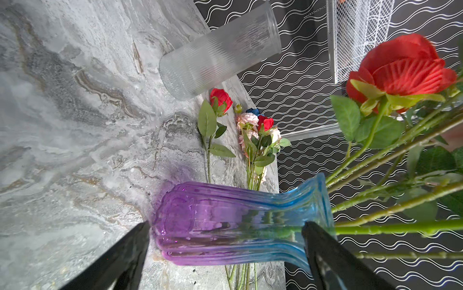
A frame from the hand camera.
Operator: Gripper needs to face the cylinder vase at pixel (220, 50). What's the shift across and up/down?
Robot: 0.8cm left and 8.5cm up
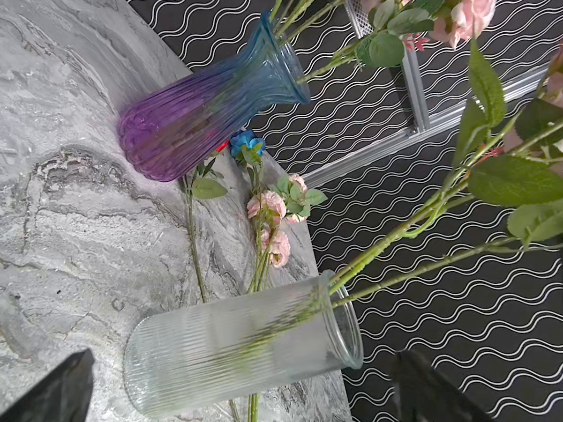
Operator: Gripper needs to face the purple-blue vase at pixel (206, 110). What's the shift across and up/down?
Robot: 3.7cm left and 0.3cm up
